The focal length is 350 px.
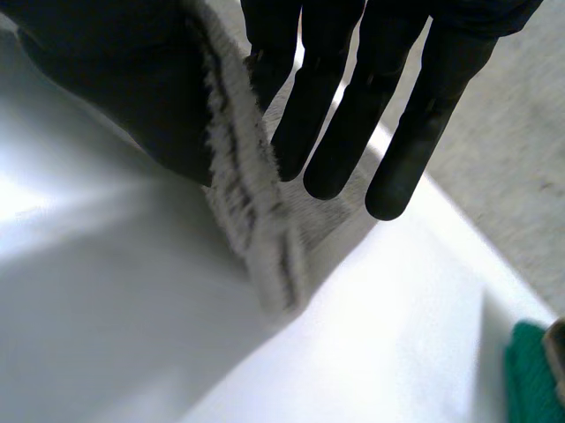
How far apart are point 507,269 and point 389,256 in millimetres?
327

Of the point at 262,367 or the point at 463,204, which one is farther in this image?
the point at 463,204

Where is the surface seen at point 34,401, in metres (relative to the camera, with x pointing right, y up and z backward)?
(-0.067, -0.053, -0.094)

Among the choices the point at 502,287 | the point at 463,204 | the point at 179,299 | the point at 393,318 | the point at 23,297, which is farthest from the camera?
the point at 463,204

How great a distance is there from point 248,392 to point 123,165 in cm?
11.4

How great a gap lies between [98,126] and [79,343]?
0.101m

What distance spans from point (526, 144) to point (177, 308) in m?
0.518

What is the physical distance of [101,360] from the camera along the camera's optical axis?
11.0 centimetres

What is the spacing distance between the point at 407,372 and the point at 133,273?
16.1cm

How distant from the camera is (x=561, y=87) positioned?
0.436m

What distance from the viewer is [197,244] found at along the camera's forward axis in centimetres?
16.2

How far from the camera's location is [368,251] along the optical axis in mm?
259

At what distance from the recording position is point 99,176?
0.152m

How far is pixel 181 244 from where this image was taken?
0.512 feet

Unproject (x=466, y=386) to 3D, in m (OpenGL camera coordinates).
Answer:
(0.124, -0.118, -0.228)

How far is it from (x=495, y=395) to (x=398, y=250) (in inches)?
4.75

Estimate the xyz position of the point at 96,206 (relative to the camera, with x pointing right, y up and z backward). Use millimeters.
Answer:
(-75, 1, -141)

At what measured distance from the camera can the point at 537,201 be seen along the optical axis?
478 millimetres

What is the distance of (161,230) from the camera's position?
0.505 feet

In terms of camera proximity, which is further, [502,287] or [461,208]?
[461,208]

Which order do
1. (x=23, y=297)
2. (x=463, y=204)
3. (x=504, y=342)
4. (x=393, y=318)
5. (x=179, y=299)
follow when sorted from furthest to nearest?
(x=463, y=204) → (x=504, y=342) → (x=393, y=318) → (x=179, y=299) → (x=23, y=297)

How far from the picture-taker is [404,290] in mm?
257

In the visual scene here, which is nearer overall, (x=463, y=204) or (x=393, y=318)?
(x=393, y=318)
